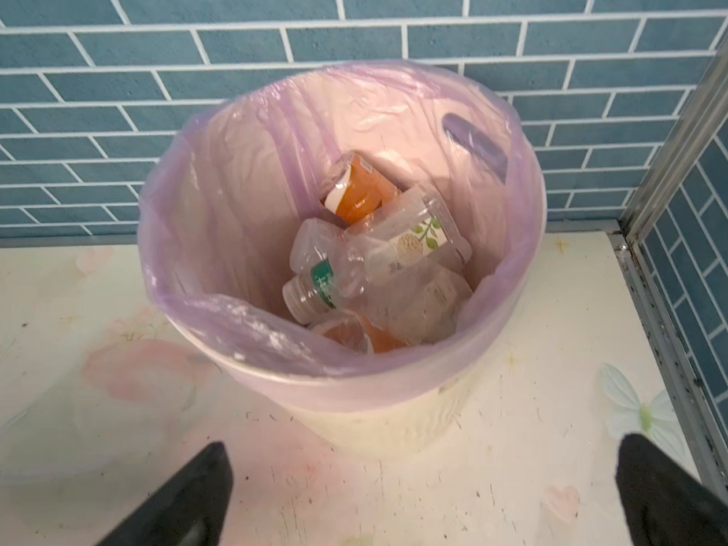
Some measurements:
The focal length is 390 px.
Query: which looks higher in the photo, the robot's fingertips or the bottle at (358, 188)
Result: The bottle at (358, 188).
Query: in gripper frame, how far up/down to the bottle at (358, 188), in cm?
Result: Down by 4.6 cm.
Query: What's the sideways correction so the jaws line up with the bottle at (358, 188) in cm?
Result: Left by 5.8 cm.
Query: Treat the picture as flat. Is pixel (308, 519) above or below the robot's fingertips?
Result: Below.
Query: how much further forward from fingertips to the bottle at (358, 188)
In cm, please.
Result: 29.1 cm.
